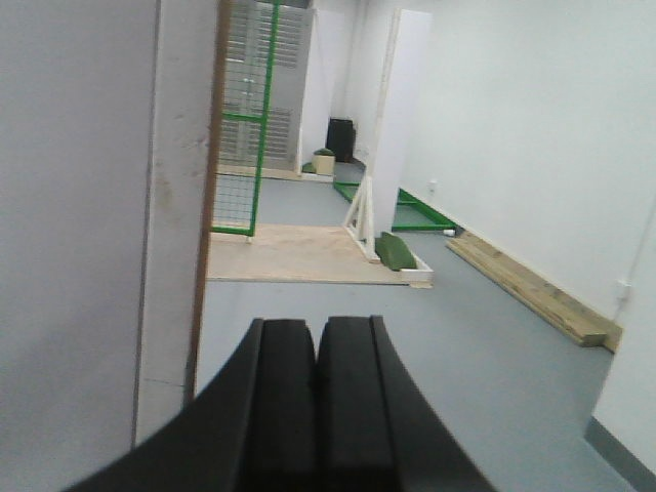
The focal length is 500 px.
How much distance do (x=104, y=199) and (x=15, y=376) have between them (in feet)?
0.570

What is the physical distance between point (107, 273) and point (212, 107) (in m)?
0.166

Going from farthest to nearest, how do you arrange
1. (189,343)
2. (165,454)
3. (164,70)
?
(189,343) → (164,70) → (165,454)

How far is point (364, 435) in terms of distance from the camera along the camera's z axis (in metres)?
0.080

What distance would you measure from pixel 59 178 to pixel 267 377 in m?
0.335

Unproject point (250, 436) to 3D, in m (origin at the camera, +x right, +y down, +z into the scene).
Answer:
(-0.010, 0.034, 0.081)

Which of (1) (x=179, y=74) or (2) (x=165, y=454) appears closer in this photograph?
(2) (x=165, y=454)

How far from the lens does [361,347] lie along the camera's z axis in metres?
0.102

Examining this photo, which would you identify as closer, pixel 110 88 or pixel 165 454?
pixel 165 454

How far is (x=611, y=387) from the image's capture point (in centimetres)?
192.9

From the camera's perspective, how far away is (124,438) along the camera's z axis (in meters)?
0.465

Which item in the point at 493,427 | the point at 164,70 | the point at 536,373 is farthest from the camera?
the point at 536,373

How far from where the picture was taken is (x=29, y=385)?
43.0 cm

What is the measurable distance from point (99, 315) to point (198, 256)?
97 mm

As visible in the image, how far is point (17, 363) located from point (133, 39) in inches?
11.04

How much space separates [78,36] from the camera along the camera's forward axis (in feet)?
1.105

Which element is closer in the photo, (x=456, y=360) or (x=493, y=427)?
(x=493, y=427)

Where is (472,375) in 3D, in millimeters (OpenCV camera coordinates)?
(782, 767, 2575)

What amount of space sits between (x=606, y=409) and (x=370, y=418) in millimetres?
2259

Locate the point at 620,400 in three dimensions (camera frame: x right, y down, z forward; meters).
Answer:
(1.116, 0.650, 1.884)

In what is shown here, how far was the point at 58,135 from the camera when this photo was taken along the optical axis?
362 millimetres

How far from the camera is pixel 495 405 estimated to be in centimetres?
236.6

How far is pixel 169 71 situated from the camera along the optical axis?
32.1 centimetres
